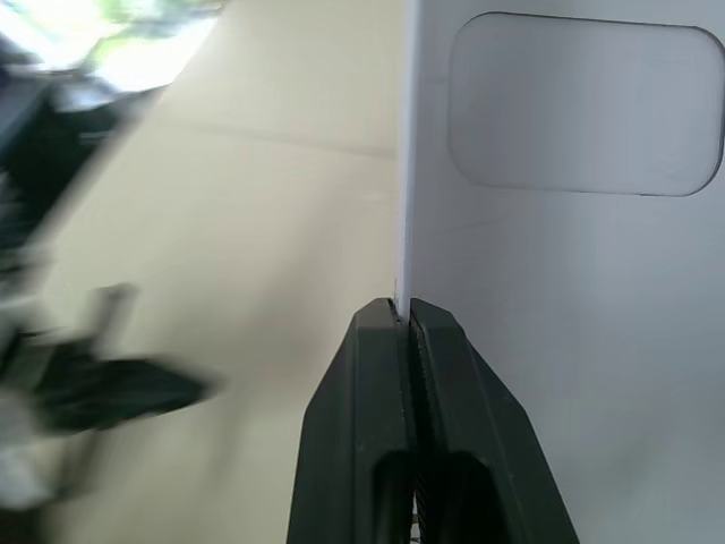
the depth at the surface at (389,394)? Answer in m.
About 0.065 m from the camera.
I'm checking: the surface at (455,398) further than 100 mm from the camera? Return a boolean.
false
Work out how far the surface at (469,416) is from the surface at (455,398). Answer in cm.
Around 0.3 cm, point to point.
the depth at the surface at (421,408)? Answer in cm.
6.8 cm, roughly.
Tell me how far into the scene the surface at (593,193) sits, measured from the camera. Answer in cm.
About 13.5 cm.
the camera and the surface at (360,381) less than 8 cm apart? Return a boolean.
true
